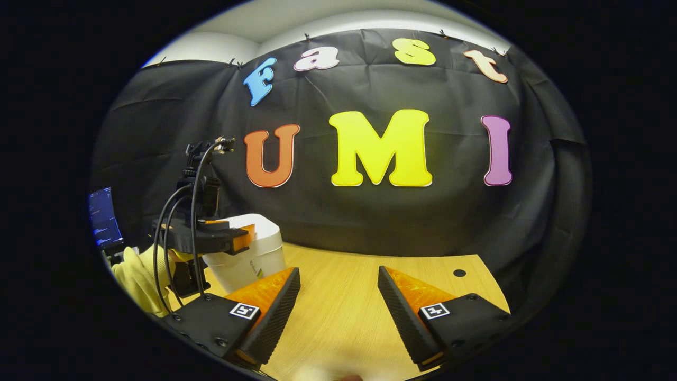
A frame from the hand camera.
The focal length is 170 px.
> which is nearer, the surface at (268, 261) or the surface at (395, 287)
The surface at (395, 287).
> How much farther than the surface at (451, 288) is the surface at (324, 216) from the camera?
About 289 millimeters.
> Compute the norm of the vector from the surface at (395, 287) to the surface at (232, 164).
About 1022 millimeters.
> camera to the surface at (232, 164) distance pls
About 818 millimeters.
